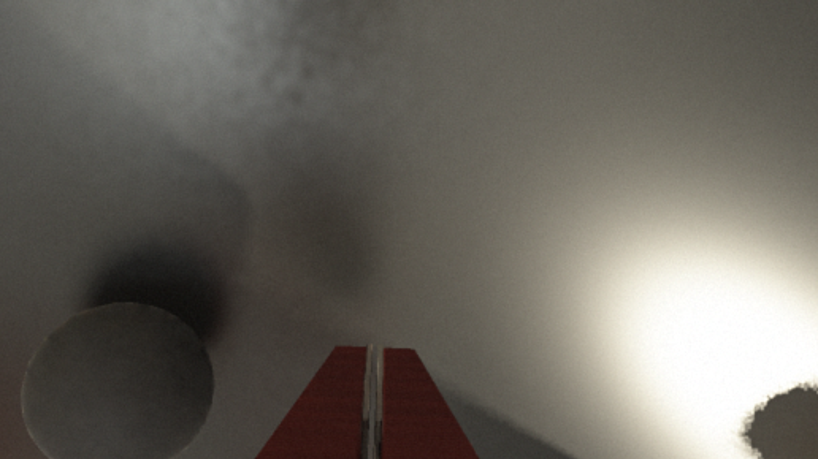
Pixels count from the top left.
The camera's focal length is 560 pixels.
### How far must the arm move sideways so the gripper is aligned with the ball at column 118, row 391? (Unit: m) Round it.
Left 0.04 meters

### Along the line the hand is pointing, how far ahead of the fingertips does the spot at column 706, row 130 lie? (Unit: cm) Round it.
~3 centimeters

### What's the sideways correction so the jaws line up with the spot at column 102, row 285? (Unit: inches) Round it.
Left 2 inches

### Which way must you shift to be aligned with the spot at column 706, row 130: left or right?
Right

